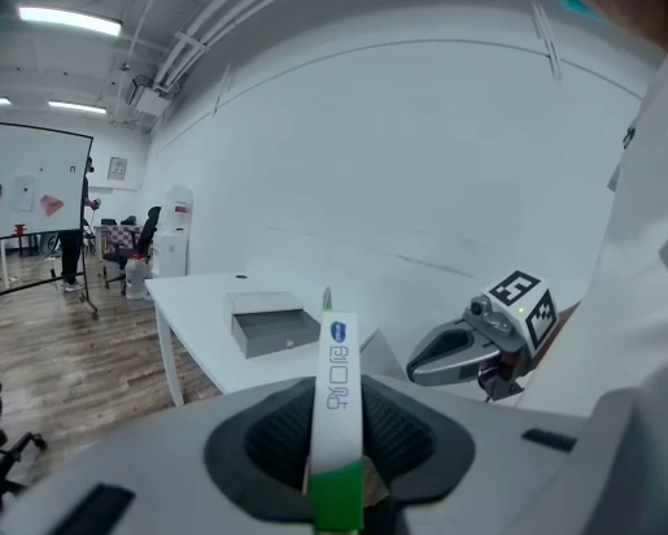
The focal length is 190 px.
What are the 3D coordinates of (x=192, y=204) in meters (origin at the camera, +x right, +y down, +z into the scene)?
(-1.373, -0.636, 1.640)

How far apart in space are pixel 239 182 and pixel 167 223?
38.29 inches

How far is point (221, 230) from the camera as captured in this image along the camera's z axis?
4.416 feet

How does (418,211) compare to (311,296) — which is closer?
(418,211)

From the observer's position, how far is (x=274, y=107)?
1.071 meters

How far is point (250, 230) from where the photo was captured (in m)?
1.161

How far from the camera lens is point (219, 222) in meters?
1.356

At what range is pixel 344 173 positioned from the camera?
0.839m

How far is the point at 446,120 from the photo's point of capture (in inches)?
24.21

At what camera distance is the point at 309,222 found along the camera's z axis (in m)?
0.938

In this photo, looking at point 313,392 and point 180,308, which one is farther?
point 180,308

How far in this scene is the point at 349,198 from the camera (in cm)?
83.0

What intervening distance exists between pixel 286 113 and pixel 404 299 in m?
1.237

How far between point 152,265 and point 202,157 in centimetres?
120.9

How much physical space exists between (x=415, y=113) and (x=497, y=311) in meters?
0.852

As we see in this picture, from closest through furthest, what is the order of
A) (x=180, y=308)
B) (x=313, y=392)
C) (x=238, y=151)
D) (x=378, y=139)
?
(x=313, y=392), (x=180, y=308), (x=378, y=139), (x=238, y=151)

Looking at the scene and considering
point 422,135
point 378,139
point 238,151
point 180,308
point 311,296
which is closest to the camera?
point 180,308

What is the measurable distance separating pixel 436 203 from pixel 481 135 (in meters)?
0.330

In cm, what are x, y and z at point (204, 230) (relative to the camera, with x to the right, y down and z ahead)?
(-110.4, -33.1, 149.1)

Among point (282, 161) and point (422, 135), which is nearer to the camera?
point (422, 135)

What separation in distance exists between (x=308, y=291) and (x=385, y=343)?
44.1 cm

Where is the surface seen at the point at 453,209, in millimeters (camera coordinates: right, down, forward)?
(426, -213, 630)

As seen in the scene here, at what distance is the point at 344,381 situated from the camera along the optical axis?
3.67 inches
